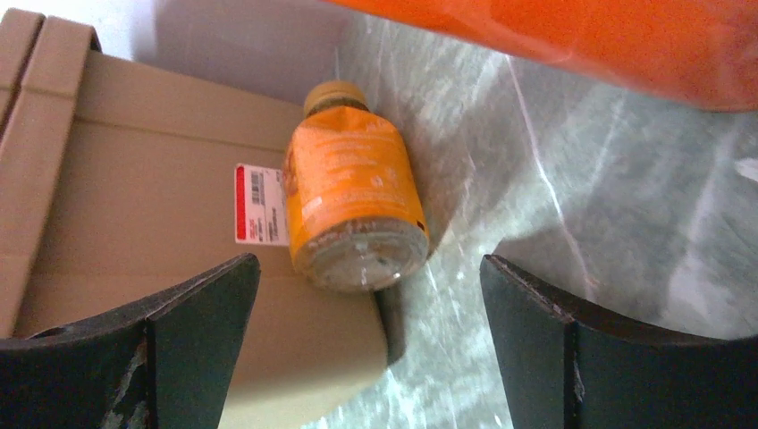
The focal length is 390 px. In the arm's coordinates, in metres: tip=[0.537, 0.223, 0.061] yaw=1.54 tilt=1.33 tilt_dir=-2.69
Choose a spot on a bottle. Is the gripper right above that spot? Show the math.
Bottle: pixel (358, 234)
Spot straight below the gripper: (462, 263)
Error right in the picture ~ -0.012 m
Error up in the picture ~ 0.012 m
Picture right, in the arm's axes = (cos(yaw), sin(yaw)) = (cos(1.54), sin(1.54)) = (0.031, 1.000)
Picture up, in the arm's axes = (-sin(yaw), cos(yaw)) = (-1.000, 0.031)
Move = error right * picture right + error up * picture up = -0.012 * (0.031, 1.000) + 0.012 * (-1.000, 0.031) = (-0.012, -0.012) m
Goal = tip + move = (0.537, 0.223) + (-0.012, -0.012) = (0.525, 0.211) m
Length of the move = sqrt((-0.012)**2 + (-0.012)**2) = 0.017 m
Lined up (within 0.02 m)? 0.017 < 0.02, so yes
